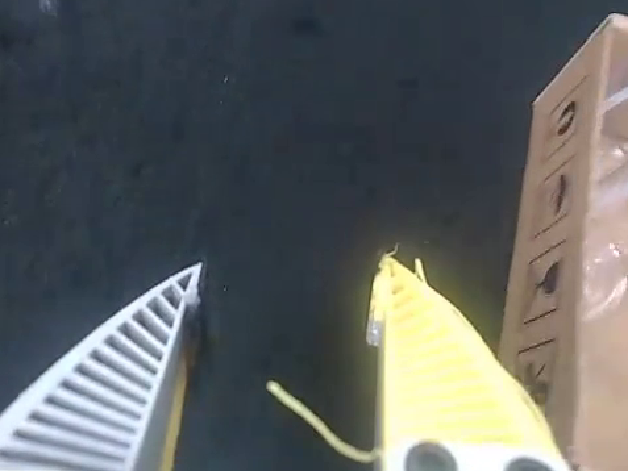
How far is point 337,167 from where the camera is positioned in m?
0.218

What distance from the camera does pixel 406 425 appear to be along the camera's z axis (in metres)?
0.090

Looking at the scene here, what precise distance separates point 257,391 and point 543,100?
154mm

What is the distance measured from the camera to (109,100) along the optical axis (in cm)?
21.1

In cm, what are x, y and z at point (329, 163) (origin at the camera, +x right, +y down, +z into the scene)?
(0.6, -2.6, 21.8)

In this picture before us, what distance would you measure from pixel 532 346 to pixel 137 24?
0.583ft

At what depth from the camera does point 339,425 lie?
0.188 m

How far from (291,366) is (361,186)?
0.225 ft

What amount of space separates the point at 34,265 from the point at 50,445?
11.9 cm

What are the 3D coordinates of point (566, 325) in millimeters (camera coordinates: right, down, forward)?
(65, 23, 161)

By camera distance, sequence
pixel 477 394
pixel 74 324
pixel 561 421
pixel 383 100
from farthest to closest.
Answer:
pixel 383 100 → pixel 74 324 → pixel 561 421 → pixel 477 394

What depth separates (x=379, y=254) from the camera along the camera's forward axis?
8.24 inches

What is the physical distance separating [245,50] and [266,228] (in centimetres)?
7.4

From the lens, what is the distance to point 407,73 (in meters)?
0.237

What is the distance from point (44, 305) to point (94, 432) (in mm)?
111

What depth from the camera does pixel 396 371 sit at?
0.103m

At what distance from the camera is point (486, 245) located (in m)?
0.217

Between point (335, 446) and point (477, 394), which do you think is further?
point (335, 446)

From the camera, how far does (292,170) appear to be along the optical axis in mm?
214

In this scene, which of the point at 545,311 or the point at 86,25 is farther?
the point at 86,25

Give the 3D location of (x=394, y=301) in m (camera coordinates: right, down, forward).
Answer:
(0.016, 0.013, 0.124)

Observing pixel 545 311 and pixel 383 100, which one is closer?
pixel 545 311

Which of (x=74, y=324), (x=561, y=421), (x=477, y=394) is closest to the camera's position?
(x=477, y=394)
